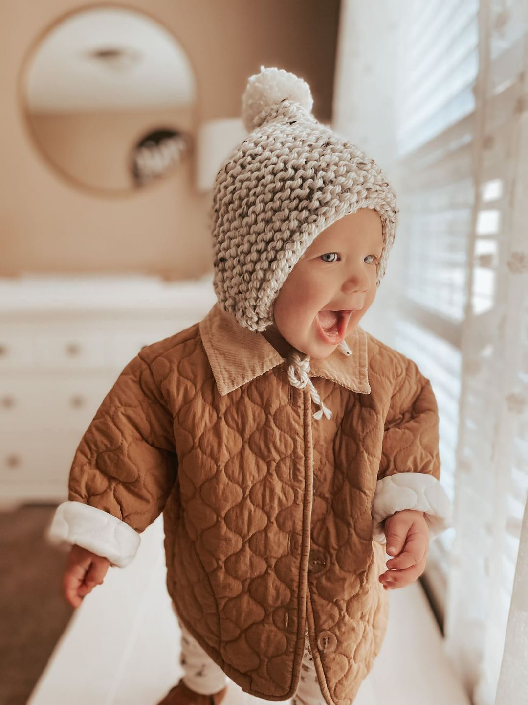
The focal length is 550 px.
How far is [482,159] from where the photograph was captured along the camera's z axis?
737 millimetres

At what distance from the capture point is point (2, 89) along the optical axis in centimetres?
223

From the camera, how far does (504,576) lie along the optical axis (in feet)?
2.46

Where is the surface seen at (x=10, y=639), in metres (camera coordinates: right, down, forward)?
(-0.60, 0.67, 1.30)

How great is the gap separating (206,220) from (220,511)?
1.78 metres

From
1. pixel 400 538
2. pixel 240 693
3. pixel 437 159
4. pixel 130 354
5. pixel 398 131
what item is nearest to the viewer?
pixel 400 538

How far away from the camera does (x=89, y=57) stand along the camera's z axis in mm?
2164

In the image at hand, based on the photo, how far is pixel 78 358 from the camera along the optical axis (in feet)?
5.99

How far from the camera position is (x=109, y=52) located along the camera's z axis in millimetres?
2154

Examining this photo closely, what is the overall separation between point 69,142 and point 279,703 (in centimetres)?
212

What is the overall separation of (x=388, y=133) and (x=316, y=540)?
112 cm

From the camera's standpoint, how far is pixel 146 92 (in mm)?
2182

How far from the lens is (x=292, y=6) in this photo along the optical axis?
7.00 feet

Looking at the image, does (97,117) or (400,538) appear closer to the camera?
(400,538)

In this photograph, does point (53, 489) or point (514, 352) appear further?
point (53, 489)

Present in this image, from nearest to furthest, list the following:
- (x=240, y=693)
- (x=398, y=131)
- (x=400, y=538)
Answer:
(x=400, y=538), (x=240, y=693), (x=398, y=131)

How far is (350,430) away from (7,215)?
2157 mm

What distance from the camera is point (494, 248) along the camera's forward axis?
74 cm

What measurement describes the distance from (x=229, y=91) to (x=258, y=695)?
2.14 metres

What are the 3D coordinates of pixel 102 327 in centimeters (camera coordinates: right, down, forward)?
(-52, -8, 179)

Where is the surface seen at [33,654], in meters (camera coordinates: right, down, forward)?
(-0.53, 0.69, 1.25)

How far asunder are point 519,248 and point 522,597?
1.20 ft

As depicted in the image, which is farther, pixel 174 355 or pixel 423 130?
pixel 423 130
